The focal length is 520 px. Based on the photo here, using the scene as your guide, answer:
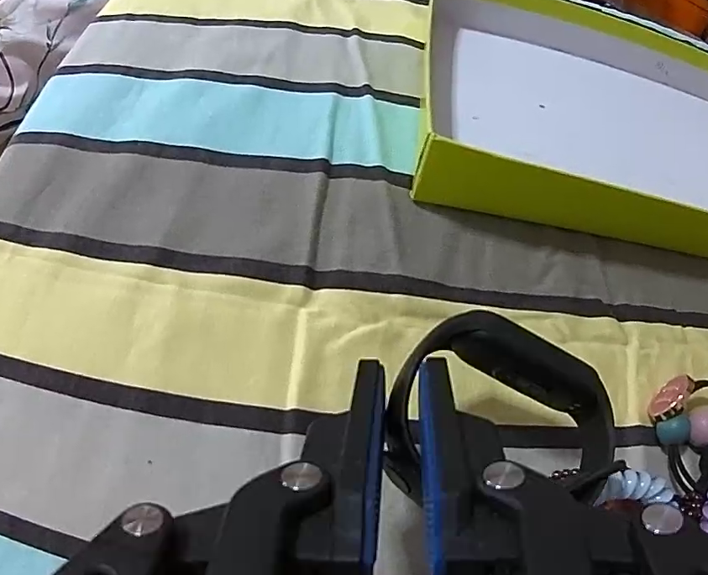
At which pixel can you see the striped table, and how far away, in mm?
[170, 302], 169 mm

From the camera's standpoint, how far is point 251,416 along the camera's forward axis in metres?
0.15

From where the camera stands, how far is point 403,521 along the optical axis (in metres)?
0.14

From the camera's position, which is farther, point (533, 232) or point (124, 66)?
point (124, 66)

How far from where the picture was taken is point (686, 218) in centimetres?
18.1

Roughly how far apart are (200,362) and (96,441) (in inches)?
1.72

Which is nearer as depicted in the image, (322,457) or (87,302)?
(322,457)

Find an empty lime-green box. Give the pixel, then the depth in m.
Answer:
[617,199], 0.179 m

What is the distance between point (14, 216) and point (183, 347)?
0.10 m

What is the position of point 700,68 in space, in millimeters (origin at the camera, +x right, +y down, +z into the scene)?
(229, -142, 263)

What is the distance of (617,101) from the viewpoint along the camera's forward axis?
25.6 centimetres

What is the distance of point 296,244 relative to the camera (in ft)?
0.61

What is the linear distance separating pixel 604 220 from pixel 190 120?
7.19 inches

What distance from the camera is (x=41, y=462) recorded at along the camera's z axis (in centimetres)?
13.6

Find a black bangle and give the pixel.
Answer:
(523, 358)

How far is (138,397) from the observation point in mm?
152

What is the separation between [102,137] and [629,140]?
0.26m

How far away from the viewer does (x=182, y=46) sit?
0.24 metres

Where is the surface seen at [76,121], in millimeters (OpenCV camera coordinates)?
(-130, -73, 206)

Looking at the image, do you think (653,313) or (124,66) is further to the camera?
(124,66)
